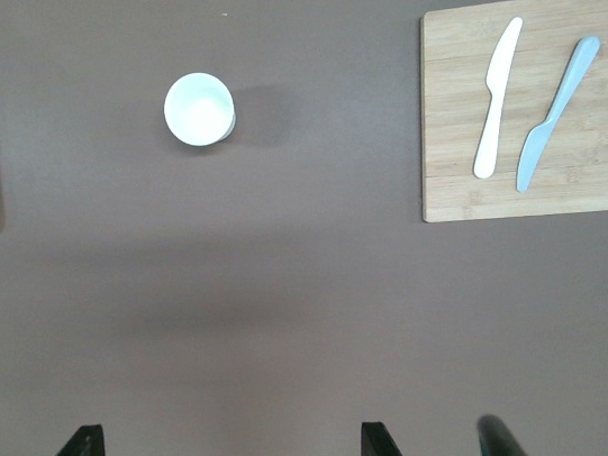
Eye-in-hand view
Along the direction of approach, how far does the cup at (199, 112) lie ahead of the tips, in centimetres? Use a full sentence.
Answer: The approach depth from the fingertips to the cup at (199, 112) is about 37.6 cm.
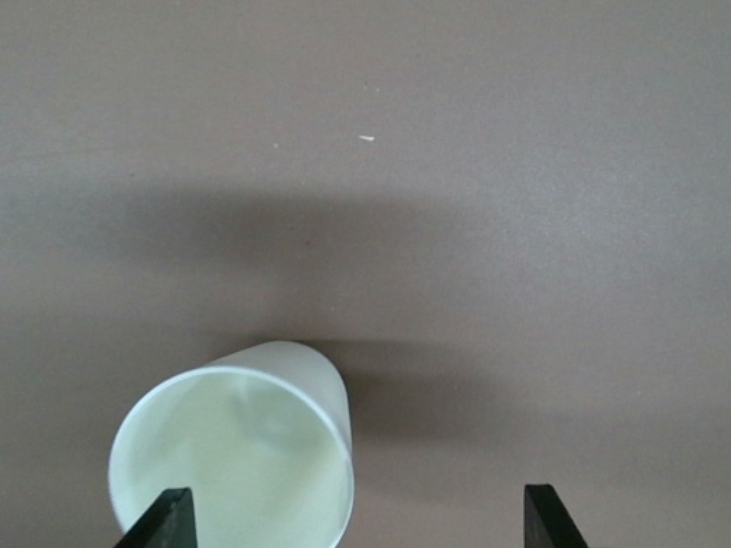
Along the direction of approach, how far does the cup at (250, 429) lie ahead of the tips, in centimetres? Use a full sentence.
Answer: The approach depth from the fingertips to the cup at (250, 429) is about 9.0 cm.
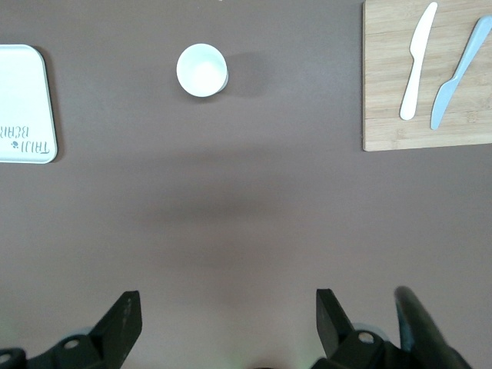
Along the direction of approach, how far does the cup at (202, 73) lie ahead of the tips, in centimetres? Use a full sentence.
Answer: The approach depth from the fingertips to the cup at (202, 73) is about 34.7 cm.
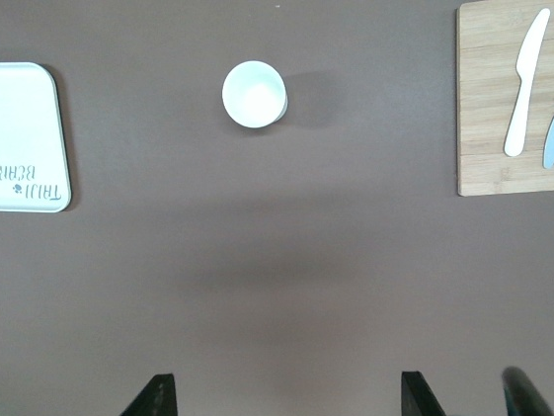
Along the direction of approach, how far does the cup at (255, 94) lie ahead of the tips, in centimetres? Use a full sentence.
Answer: The approach depth from the fingertips to the cup at (255, 94) is about 35.4 cm.
